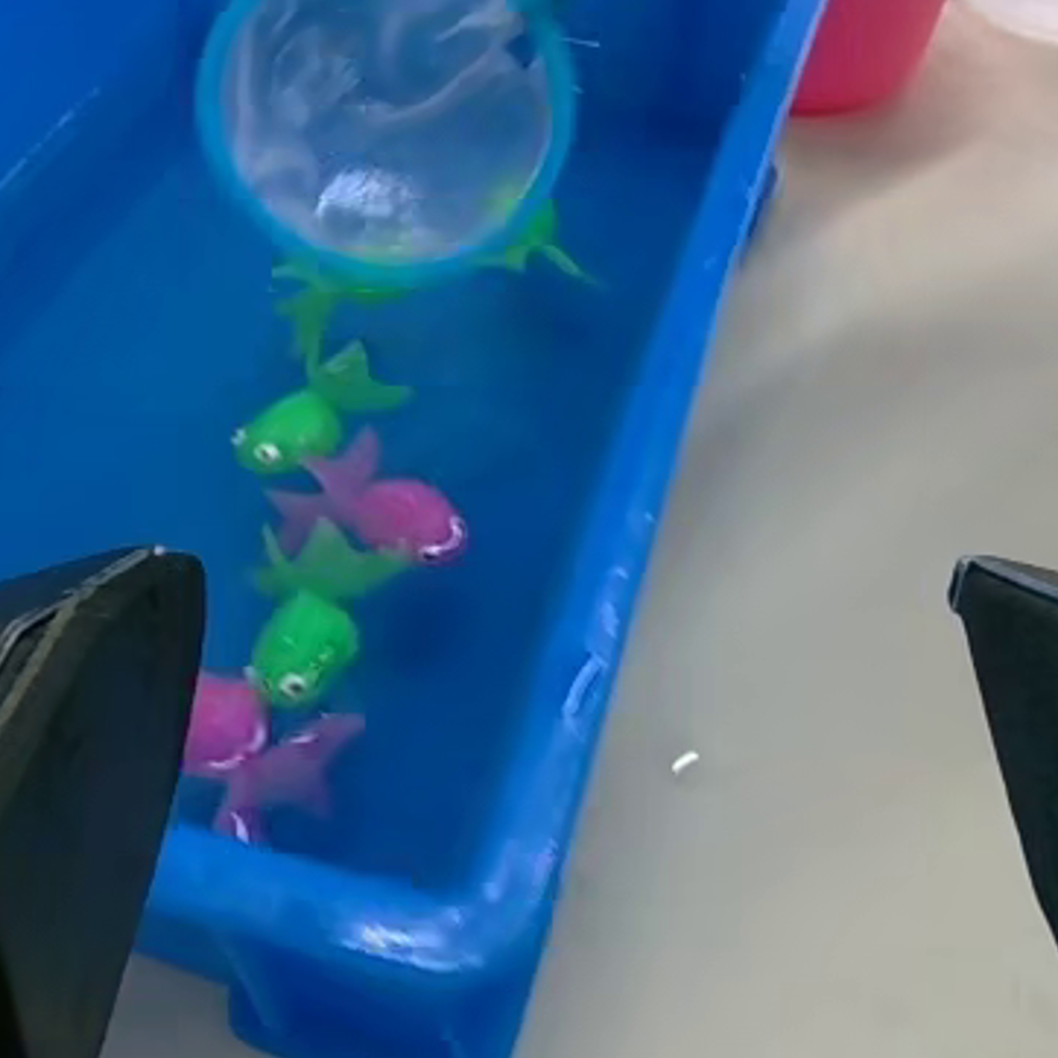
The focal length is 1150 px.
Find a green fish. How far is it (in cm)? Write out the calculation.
Position in the image: (302, 650)
Endpoints: (267, 697), (335, 606)
Span in pixels = √((335 − 267)² + (697 − 606)²) = 114 px
Physical span ≈ 2.0 cm
Depth = focal length × physical span / span in pixels = 1150 × 2.0 / 114 = 20.2 cm
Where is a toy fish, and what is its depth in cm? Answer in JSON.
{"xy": [398, 512], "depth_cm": 21.9}
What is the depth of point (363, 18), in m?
0.219
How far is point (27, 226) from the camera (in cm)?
27.0
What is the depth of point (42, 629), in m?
0.073
